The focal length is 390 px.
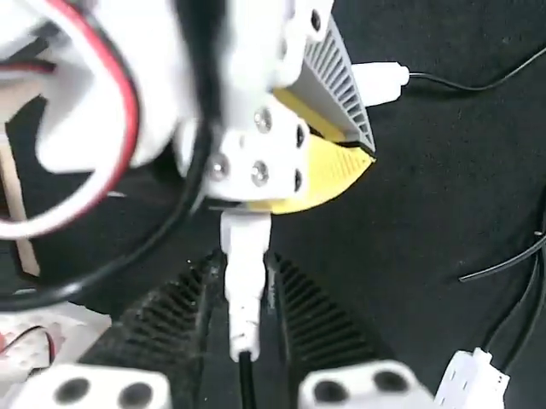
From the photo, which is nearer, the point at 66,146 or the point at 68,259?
the point at 66,146

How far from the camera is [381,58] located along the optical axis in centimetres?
22.3

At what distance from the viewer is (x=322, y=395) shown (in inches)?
2.91

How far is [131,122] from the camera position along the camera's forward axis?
7.8 cm

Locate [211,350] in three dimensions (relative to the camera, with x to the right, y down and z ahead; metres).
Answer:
(-0.038, 0.100, 0.255)

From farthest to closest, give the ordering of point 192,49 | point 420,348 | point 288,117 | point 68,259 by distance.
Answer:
point 420,348 > point 68,259 > point 288,117 > point 192,49

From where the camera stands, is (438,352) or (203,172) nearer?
(203,172)

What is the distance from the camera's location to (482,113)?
0.794 ft

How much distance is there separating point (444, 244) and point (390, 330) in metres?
0.071

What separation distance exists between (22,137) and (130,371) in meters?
0.178

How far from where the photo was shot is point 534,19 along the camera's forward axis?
0.760 ft

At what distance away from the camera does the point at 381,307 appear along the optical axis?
0.269 m

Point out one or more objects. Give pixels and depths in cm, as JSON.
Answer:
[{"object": "white plug", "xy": [246, 294], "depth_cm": 11.9}]

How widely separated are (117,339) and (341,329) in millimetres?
50

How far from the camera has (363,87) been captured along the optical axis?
208 mm

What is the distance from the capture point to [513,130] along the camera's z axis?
249 millimetres

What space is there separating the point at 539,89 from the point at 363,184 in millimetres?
127

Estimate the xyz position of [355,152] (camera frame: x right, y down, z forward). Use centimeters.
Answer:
(3.1, -1.7, 13.7)
